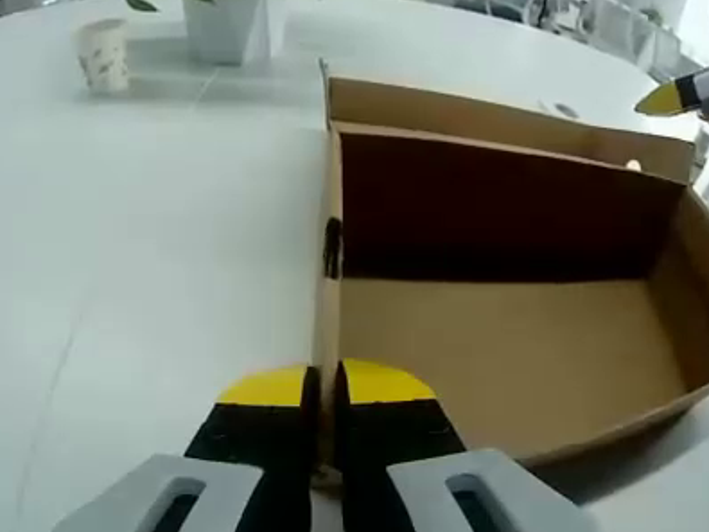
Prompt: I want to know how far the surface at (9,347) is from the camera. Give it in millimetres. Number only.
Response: 160

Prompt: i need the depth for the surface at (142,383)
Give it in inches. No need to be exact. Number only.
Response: 7

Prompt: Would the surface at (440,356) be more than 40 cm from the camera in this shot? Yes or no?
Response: No

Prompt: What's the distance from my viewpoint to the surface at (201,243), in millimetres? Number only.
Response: 239

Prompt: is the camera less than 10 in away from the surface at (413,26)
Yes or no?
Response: No

